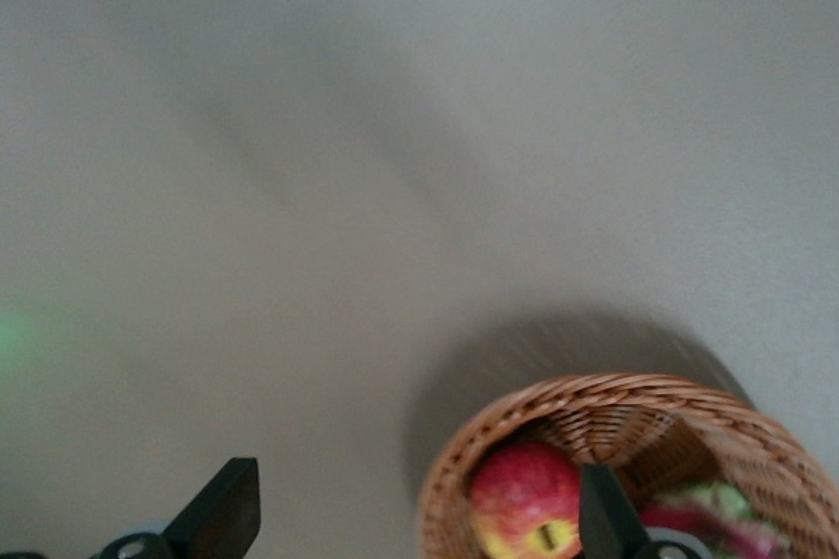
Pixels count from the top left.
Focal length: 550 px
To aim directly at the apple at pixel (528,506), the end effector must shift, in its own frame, down.
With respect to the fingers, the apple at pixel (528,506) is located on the right.
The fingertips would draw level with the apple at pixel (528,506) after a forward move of 124 mm.
